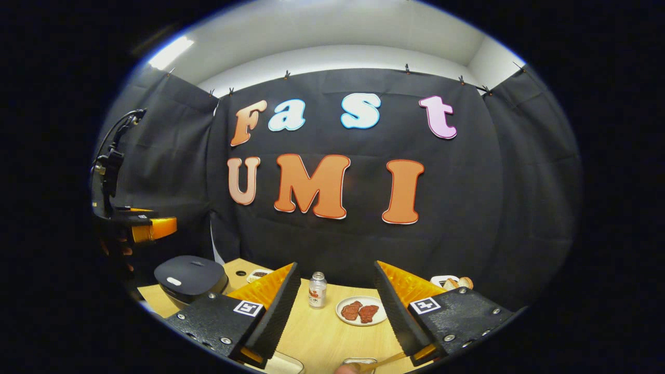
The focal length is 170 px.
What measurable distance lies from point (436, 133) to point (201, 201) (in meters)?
1.51

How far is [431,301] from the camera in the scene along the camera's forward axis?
6.1 centimetres

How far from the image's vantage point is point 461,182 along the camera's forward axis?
57.7cm

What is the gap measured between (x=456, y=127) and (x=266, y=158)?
97.6cm

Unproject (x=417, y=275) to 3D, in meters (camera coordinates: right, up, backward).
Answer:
(0.391, -0.449, -0.609)

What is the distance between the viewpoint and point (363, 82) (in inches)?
26.78

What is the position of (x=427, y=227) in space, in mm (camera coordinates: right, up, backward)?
(397, -178, -615)

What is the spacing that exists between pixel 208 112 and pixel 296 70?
79.0cm

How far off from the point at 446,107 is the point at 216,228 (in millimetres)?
1647

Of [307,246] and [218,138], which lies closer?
[307,246]

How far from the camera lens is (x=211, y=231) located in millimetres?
1036

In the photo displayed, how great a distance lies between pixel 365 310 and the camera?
446 mm

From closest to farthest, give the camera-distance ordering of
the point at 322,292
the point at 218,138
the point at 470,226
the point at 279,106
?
the point at 322,292
the point at 470,226
the point at 279,106
the point at 218,138

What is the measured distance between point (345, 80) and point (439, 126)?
547 mm

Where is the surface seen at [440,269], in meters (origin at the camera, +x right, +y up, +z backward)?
(0.502, -0.420, -0.580)

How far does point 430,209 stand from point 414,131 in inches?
15.36

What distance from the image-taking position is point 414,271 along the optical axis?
0.61 m

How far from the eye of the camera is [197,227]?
91.0 cm

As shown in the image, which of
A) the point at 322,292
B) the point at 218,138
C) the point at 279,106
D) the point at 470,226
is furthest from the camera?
the point at 218,138

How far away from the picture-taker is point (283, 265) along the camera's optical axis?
79.4 centimetres

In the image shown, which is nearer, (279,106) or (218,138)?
(279,106)

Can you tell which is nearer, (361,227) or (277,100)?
(361,227)

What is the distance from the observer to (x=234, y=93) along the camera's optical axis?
0.91 m
